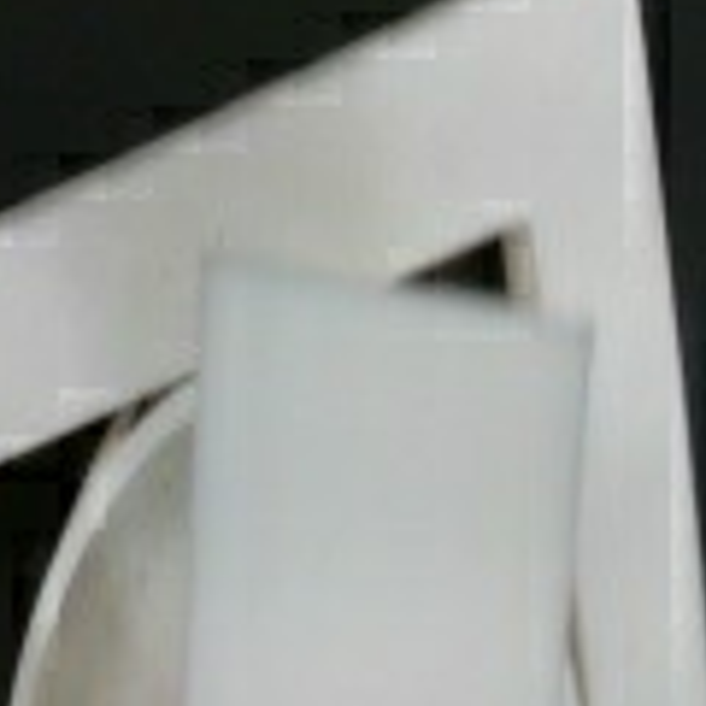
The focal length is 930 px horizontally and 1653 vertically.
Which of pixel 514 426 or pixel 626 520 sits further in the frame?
pixel 626 520

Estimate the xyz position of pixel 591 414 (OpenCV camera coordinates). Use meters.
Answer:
(0.039, 0.006, 0.155)

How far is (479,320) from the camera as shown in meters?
0.082

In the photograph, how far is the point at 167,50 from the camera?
0.172 metres

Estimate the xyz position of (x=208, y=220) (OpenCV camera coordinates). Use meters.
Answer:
(-0.023, -0.012, 0.146)

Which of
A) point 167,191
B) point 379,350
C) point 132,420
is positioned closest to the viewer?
point 379,350

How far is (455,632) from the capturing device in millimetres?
86

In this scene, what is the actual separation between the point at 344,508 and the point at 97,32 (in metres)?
0.108

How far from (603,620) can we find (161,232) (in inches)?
3.22

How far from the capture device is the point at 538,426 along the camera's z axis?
83 millimetres

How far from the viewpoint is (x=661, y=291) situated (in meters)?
0.153

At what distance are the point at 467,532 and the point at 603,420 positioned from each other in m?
0.077

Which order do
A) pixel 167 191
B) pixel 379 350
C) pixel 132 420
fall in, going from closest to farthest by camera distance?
pixel 379 350, pixel 167 191, pixel 132 420

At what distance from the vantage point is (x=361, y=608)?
8.5 cm

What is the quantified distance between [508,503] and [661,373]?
0.260 ft

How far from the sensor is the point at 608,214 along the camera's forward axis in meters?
0.151

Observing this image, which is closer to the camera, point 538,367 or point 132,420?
point 538,367

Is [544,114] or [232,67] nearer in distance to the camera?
[544,114]

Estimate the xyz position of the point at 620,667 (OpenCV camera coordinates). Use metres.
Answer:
(0.045, 0.030, 0.161)

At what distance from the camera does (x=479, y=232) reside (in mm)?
150

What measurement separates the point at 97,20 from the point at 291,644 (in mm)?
108

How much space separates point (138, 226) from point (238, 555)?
70 mm

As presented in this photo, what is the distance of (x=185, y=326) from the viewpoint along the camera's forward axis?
0.486 ft
